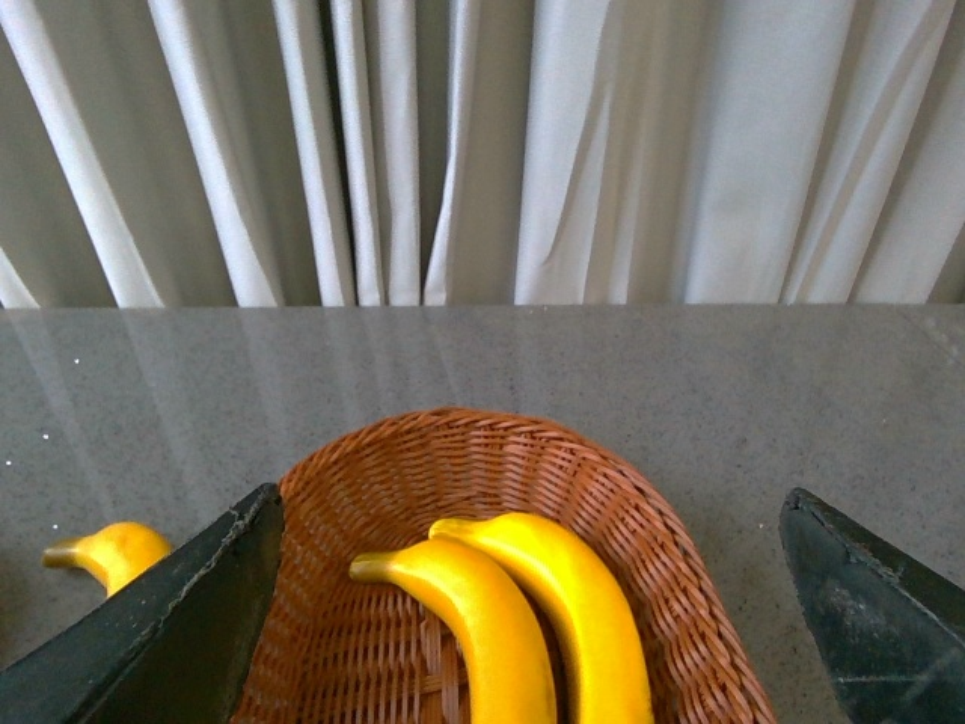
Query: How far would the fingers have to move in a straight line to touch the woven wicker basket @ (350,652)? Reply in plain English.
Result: From the end effector fingertips to the woven wicker basket it is 26.1 cm.
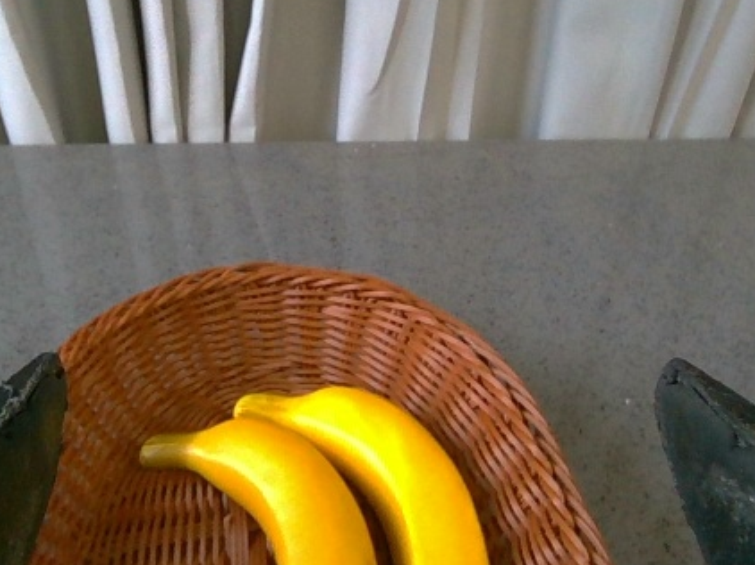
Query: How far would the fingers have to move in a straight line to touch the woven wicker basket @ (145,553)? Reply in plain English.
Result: From the end effector fingertips to the woven wicker basket it is 26.2 cm.
